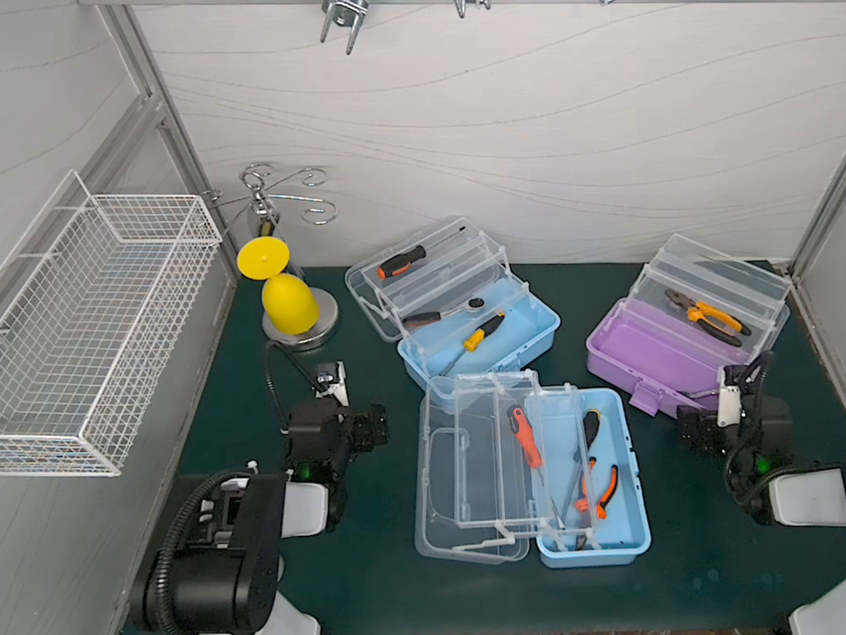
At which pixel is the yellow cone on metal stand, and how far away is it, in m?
(296, 315), 0.971 m
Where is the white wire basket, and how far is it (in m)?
(73, 355), 0.700 m
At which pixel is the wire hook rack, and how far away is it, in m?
(259, 200), 0.917 m
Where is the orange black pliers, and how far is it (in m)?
(714, 321), 1.058 m
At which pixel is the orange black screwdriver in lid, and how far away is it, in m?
(399, 265), 1.035 m
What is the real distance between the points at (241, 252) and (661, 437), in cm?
73.7
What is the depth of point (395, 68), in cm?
91.7
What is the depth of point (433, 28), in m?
0.884
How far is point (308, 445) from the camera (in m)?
0.726
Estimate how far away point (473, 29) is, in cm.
88.6
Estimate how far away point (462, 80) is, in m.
0.940
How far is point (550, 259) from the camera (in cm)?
121.4
